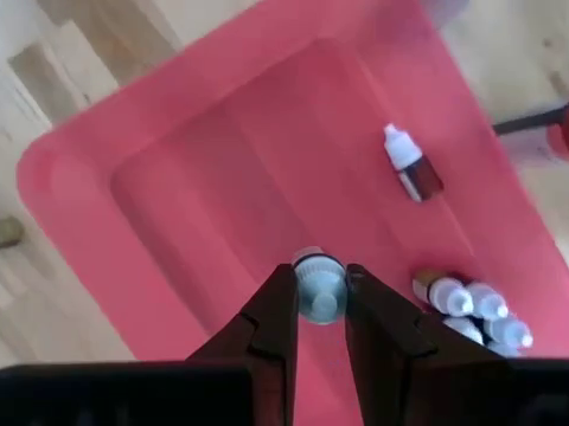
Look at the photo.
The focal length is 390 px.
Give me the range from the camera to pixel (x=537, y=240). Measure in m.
0.188 meters.
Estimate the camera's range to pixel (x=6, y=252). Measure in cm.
22.4 centimeters.
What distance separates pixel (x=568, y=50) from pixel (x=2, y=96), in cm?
34.0 centimeters.
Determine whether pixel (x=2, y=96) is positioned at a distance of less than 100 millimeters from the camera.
Nope.
